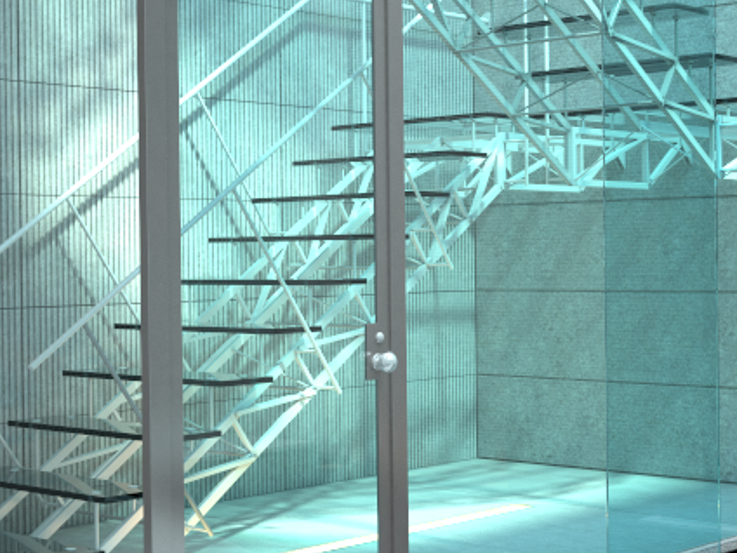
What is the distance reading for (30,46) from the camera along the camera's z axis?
18.1ft

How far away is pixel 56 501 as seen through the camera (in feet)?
18.3

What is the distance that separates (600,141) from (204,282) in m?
1.66

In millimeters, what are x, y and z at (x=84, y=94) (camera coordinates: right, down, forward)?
(-1051, -672, 5681)

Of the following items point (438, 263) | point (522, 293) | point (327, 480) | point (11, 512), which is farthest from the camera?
point (11, 512)

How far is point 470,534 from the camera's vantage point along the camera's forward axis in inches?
166

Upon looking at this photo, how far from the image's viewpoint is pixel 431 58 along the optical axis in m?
4.09

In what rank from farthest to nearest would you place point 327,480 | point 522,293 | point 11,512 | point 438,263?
point 11,512 > point 522,293 > point 438,263 > point 327,480

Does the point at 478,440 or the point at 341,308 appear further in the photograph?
the point at 478,440

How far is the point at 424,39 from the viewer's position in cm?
407

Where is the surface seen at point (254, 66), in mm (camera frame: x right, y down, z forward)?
(-267, -491, 3609)

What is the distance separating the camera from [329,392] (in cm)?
380

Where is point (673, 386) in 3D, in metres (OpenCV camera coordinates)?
(0.90, 0.33, 4.55)

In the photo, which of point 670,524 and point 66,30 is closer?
point 670,524

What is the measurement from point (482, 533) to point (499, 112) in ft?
3.83

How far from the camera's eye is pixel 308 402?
3.74 m

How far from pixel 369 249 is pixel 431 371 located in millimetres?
403

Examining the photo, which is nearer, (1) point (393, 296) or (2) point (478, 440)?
(1) point (393, 296)

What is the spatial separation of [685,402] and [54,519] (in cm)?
202

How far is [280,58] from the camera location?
3.67 meters

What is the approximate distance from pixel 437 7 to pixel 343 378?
1.04m

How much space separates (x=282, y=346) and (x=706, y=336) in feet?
4.69

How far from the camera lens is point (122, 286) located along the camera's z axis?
459 cm
